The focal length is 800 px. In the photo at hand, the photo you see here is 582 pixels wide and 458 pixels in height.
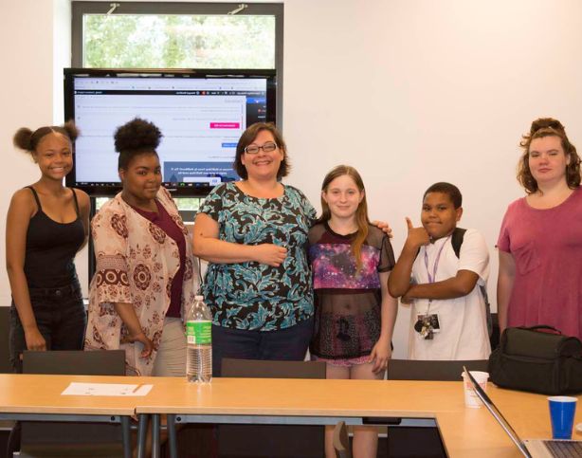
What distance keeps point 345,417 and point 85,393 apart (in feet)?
3.13

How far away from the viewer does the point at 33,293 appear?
3795 millimetres

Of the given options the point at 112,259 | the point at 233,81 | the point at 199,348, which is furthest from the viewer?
the point at 233,81

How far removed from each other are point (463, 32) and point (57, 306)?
2.92 meters

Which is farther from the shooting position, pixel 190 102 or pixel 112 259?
pixel 190 102

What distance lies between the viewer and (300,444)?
3.16m

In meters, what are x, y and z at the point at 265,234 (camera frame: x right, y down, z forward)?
(-0.11, 0.03, 3.63)

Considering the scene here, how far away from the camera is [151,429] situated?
3.09 m

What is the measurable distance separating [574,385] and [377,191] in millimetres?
2364

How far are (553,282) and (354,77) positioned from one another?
1.96 meters

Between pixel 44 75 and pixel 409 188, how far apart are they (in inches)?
94.7

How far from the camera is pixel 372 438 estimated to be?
3.66 meters

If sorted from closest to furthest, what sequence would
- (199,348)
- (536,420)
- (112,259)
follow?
(536,420)
(199,348)
(112,259)

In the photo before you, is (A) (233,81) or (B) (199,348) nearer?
(B) (199,348)

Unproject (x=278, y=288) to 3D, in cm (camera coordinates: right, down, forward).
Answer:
(-6, 27, 360)

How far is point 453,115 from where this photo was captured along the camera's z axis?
495cm

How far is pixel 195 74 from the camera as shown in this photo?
488 cm

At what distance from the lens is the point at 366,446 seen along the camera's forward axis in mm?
3654

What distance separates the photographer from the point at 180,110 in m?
4.94

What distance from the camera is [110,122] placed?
4898 mm

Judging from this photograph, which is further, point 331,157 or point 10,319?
point 331,157

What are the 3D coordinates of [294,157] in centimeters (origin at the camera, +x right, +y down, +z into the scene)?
(2, -45, 504)

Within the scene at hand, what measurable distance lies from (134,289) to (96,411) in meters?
1.01
